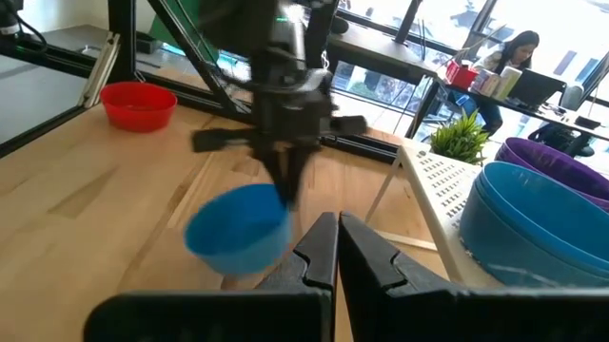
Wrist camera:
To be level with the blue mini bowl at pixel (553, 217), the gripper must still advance 15.2cm.
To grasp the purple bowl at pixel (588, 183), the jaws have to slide right.
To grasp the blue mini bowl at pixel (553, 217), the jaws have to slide right.
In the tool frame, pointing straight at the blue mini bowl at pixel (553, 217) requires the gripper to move down.
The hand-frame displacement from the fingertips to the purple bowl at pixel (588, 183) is 29.4cm to the right, 7.3cm down and 21.5cm forward.
